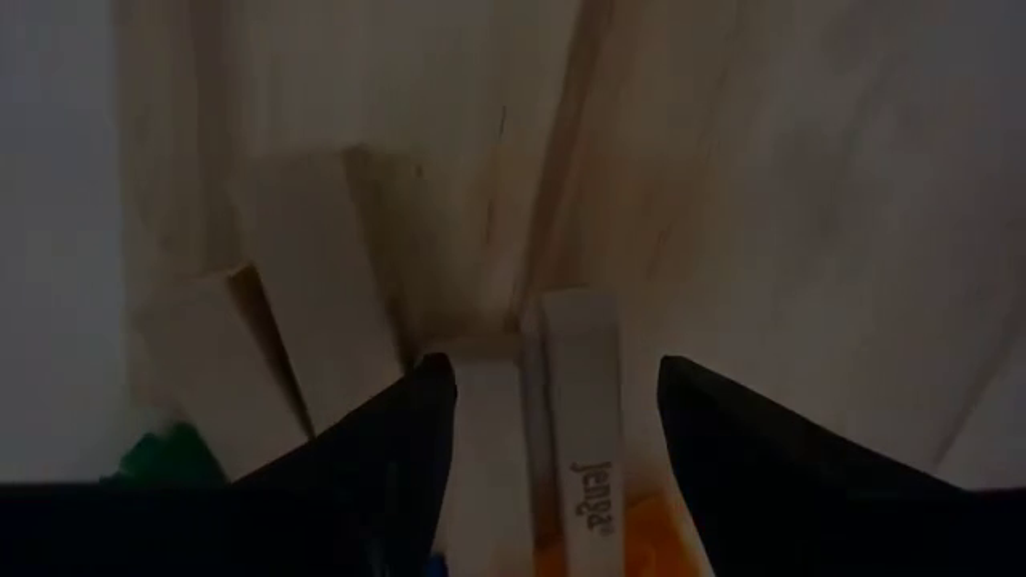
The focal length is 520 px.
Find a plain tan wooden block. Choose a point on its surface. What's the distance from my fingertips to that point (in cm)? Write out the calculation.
Where the fingertips would meet: at (564, 384), depth ≈ 11.0 cm
Plain tan wooden block: at (305, 246), depth ≈ 11.2 cm
Ahead = object depth - fingertip depth = 11.2 - 11.0 = 0.2 cm
Right of the fingertips ≈ -5.6 cm
Down from the fingertips ≈ -3.0 cm
Total distance = sqrt(ahead^2 + right^2 + down^2) = sqrt(0.2^2 + (-5.6)^2 + (-3.0)^2) = 6.4 cm
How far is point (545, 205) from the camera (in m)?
0.126
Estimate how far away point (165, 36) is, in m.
0.109
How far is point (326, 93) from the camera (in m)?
0.115
